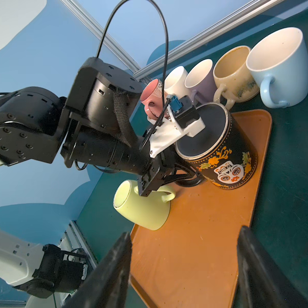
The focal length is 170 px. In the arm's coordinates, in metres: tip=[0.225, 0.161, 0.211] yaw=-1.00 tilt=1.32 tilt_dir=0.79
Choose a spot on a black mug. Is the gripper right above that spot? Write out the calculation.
Black mug: pixel (226, 159)
Where the gripper would land: (284, 287)
Error right in the picture ≈ -0.003 m
Error up in the picture ≈ 0.131 m
Picture right, in the arm's axes = (cos(yaw), sin(yaw)) = (cos(-1.00), sin(-1.00)) = (0.540, -0.841)
Picture up, in the arm's axes = (-sin(yaw), cos(yaw)) = (0.841, 0.540)
Move = error right · picture right + error up · picture up = -0.003 · (0.540, -0.841) + 0.131 · (0.841, 0.540) = (0.109, 0.073) m
New position = tip + move = (0.225, 0.161) + (0.109, 0.073) = (0.334, 0.234) m
Distance to move = √(0.109² + 0.073²) = 0.131 m
Lined up (within 0.02 m)? 0.131 ≥ 0.02, so no
